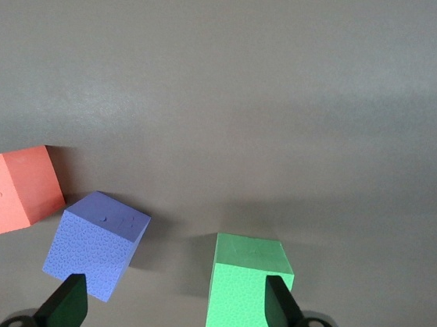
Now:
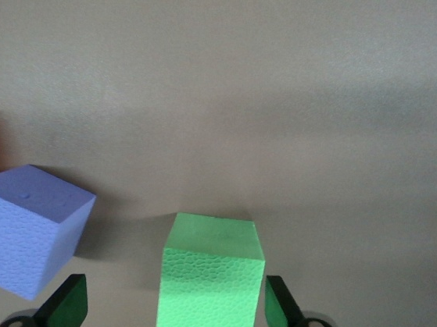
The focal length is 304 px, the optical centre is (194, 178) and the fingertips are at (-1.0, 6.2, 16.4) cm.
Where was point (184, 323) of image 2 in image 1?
[229, 322]
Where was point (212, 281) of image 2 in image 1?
[252, 289]
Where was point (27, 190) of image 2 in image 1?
[103, 213]
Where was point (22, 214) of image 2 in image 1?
[105, 234]
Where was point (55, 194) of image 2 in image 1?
[123, 217]
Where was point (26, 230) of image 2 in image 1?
[107, 247]
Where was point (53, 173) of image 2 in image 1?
[116, 198]
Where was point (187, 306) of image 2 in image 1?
[231, 309]
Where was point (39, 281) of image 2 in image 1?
[113, 287]
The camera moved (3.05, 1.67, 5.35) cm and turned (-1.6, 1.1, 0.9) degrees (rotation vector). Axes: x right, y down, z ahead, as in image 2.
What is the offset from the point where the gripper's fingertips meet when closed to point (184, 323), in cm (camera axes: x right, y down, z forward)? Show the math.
In image 1: (229, 322)
Lens distortion: small
Without the rotation = (229, 322) rotated by (1.6, -1.1, -0.9) degrees = (225, 311)
Disparity in x = 225 - 184 = 41 px
Pixels from centre = 225 - 194 = 31 px
Depth = (focal length * move right - pixels from centre * move ahead) / disparity = (304 * 3.05 - 31 * 5.35) / 41 = (927.2 - 165.85) / 41 = 761.35 / 41 = 18.6 cm
Right of the camera = (x - centre x) * depth / focal length = (184 - 194) * 18.6 / 304 = -0.6 cm
Down from the camera = (y - centre y) * depth / focal length = (323 - 178) * 18.6 / 304 = 8.9 cm
Offset = (right, down, depth) - fingertips = (-0.6, 8.9, 18.6) - (-1.0, 6.2, 16.4) = (0.4, 2.7, 2.2) cm
Between the fingers? no
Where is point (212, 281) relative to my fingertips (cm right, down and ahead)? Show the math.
In image 1: (252, 289)
Lens distortion: small
Without the rotation = (252, 289) rotated by (1.6, -1.1, -0.9) degrees = (247, 278)
Disparity in x = 247 - 212 = 35 px
Pixels from centre = 247 - 194 = 53 px
Depth = (focal length * move right - pixels from centre * move ahead) / disparity = (304 * 3.05 - 53 * 5.35) / 35 = (927.2 - 283.55) / 35 = 643.65 / 35 = 18.4 cm
Right of the camera = (x - centre x) * depth / focal length = (212 - 194) * 18.4 / 304 = 1.1 cm
Down from the camera = (y - centre y) * depth / focal length = (281 - 178) * 18.4 / 304 = 6.2 cm
Offset = (right, down, depth) - fingertips = (1.1, 6.2, 18.4) - (-1.0, 6.2, 16.4) = (2.1, 0.0, 2.0) cm
Between the fingers? no
